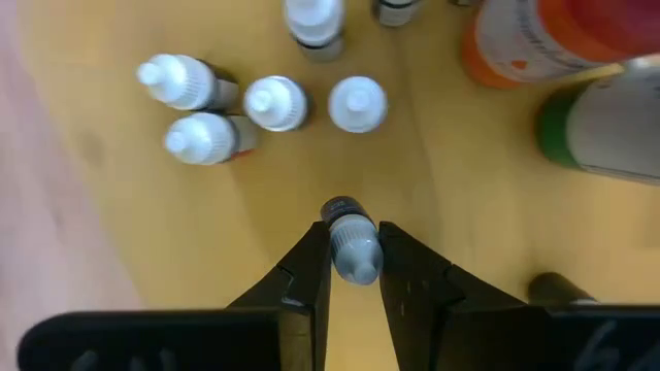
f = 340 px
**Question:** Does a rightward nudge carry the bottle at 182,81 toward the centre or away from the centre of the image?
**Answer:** toward the centre

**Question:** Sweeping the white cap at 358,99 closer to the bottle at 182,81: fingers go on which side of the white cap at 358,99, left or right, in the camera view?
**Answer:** right

